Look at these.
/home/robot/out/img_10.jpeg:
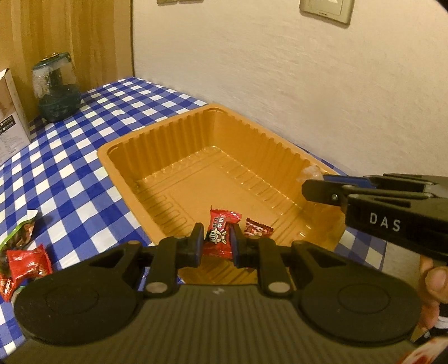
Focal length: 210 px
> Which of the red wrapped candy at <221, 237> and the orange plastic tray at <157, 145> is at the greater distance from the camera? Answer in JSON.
{"value": "orange plastic tray"}
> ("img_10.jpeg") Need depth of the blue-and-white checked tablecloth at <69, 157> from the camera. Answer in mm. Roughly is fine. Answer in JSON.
{"value_mm": 313}
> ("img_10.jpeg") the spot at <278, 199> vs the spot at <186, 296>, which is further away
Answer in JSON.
{"value": "spot at <278, 199>"}
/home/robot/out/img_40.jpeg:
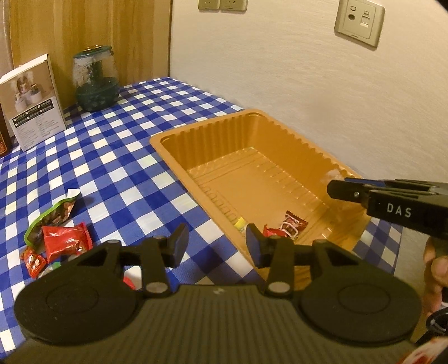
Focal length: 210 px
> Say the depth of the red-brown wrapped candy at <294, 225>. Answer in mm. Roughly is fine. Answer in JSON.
{"value_mm": 244}
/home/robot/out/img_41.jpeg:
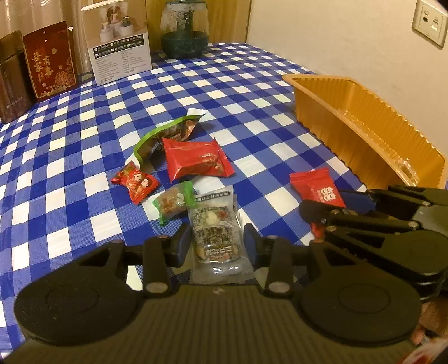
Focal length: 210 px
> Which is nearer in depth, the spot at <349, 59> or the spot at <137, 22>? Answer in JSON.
{"value": "spot at <137, 22>"}
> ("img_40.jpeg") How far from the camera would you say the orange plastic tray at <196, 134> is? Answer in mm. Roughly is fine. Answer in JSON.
{"value_mm": 307}
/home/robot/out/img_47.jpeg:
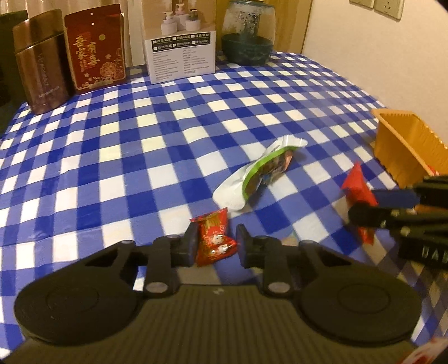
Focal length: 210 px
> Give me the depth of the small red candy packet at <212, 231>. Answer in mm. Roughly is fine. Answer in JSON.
{"value_mm": 148}
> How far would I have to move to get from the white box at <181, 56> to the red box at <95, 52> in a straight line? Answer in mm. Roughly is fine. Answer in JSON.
{"value_mm": 165}
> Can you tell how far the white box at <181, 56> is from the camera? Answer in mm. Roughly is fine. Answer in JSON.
{"value_mm": 336}
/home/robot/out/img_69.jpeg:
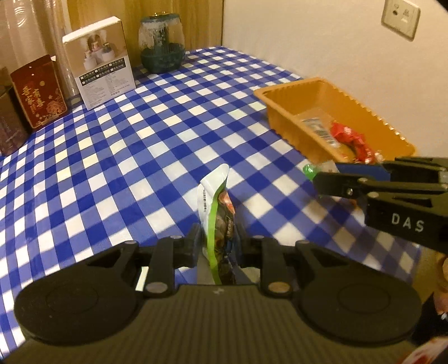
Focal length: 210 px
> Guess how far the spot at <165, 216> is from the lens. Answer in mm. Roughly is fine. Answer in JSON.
{"value_mm": 246}
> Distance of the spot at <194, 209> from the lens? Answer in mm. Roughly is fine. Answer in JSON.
{"value_mm": 253}
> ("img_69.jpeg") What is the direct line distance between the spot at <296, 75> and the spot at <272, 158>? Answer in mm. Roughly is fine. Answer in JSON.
{"value_mm": 358}
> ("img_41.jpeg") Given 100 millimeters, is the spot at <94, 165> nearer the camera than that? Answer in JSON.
{"value": false}
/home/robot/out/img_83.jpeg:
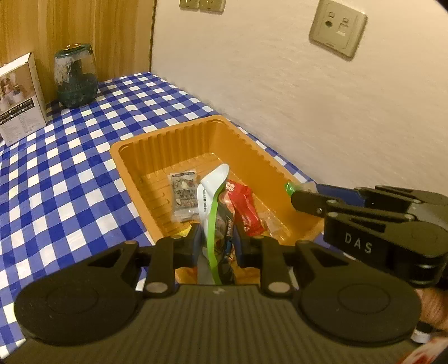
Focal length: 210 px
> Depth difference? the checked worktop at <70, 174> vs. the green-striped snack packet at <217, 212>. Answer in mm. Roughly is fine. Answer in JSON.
{"value_mm": 161}
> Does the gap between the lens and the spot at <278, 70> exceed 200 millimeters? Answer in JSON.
{"value": true}
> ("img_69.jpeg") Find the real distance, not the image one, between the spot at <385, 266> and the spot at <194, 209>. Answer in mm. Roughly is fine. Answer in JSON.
{"value_mm": 272}
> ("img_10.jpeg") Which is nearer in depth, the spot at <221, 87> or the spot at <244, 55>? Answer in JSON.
{"value": "spot at <244, 55>"}
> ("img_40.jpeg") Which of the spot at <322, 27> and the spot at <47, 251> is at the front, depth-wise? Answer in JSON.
{"value": "spot at <47, 251>"}
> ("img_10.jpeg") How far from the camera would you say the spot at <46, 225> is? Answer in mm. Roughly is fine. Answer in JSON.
{"value_mm": 213}
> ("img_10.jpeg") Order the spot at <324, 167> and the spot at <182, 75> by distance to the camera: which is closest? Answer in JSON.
{"value": "spot at <324, 167>"}
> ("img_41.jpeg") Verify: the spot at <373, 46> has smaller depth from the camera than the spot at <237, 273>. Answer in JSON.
{"value": false}
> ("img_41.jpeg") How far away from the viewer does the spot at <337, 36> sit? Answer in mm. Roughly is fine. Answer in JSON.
{"value_mm": 374}
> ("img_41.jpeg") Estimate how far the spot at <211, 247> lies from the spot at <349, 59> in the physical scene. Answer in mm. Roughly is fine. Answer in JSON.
{"value_mm": 533}
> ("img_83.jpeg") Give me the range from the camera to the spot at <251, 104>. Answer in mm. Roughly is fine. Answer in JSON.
{"value_mm": 432}
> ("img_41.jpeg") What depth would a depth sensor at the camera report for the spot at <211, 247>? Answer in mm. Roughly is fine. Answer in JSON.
{"value_mm": 144}
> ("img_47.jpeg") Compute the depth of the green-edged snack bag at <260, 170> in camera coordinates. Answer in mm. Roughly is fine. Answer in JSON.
{"value_mm": 180}
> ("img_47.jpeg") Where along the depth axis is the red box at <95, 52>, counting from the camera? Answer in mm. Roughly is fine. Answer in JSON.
{"value_mm": 281}
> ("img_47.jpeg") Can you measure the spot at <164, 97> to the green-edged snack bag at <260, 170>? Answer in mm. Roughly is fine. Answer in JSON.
{"value_mm": 225}
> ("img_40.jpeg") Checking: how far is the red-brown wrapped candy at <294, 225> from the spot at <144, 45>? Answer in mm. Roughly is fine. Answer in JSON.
{"value_mm": 648}
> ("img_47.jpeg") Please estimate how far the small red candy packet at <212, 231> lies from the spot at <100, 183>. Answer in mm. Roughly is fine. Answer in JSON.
{"value_mm": 130}
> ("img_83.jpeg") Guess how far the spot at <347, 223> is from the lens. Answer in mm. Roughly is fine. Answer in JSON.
{"value_mm": 95}
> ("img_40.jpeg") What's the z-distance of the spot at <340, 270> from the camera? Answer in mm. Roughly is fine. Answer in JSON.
{"value_mm": 61}
